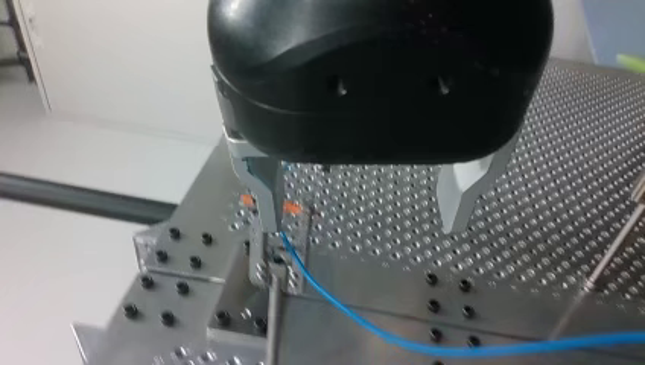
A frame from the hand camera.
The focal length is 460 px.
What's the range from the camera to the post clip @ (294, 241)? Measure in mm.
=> In this image, the depth of the post clip @ (294, 241) is roughly 446 millimeters.
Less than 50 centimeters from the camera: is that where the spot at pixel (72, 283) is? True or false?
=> False.
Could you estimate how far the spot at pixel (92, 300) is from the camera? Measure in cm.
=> The spot at pixel (92, 300) appears at a camera distance of 120.4 centimeters.
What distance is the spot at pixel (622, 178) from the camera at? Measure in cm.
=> From the lens, the spot at pixel (622, 178) is about 60.4 centimeters away.
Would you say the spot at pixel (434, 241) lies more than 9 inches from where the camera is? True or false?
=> True.
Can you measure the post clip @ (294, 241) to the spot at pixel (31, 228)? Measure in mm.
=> The post clip @ (294, 241) and the spot at pixel (31, 228) sit about 1241 millimeters from each other.
